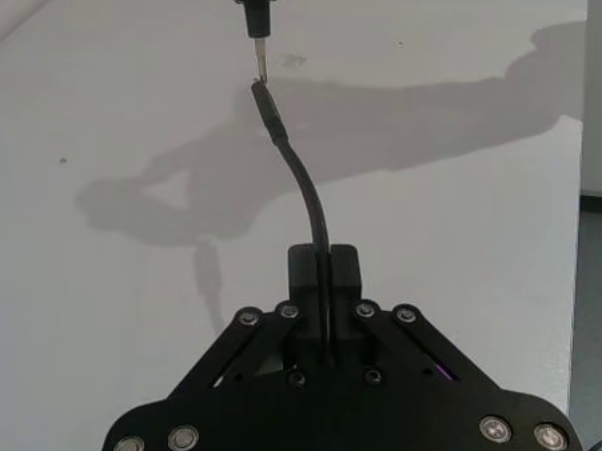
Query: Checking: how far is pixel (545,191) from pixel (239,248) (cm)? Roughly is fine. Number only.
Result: 20
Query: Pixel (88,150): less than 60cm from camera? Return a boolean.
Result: True
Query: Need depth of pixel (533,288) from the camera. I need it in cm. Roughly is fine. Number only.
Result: 30
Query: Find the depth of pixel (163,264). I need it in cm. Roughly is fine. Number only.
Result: 33
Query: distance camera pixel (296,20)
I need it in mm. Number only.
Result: 493
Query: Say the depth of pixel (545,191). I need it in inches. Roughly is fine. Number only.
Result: 13
